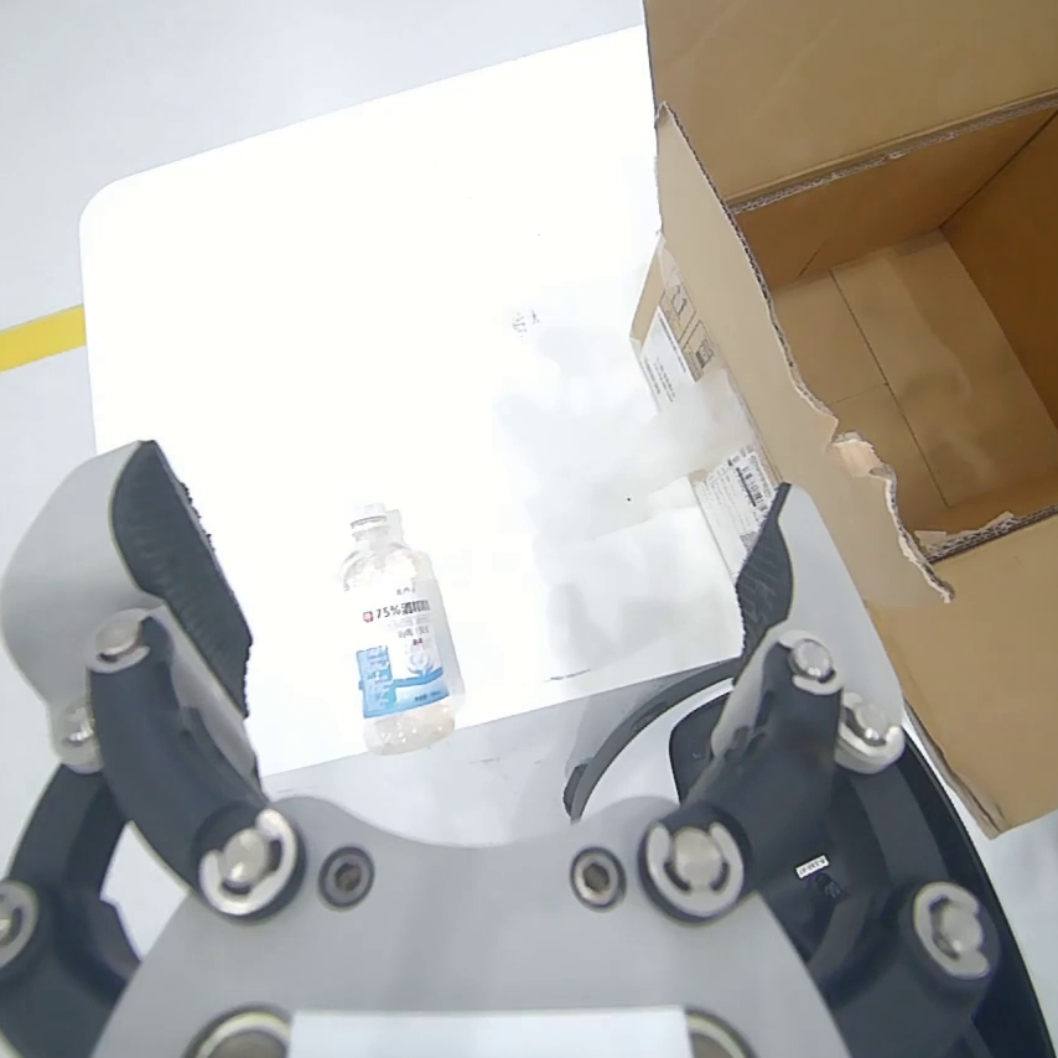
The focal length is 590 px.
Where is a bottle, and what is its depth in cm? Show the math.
Position in the image: (388, 584)
Opposite edges: (380, 505), (416, 748)
Apparent size = √((416 - 380)² + (748 - 505)²) = 246 px
Physical size ≈ 17.7 cm
Depth = focal length × physical size / apparent size = 590 × 17.7 / 246 = 42.5 cm
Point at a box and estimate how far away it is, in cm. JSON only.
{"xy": [994, 306], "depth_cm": 46.4}
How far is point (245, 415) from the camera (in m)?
0.48
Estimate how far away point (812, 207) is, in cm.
37.8
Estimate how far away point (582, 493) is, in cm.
45.4
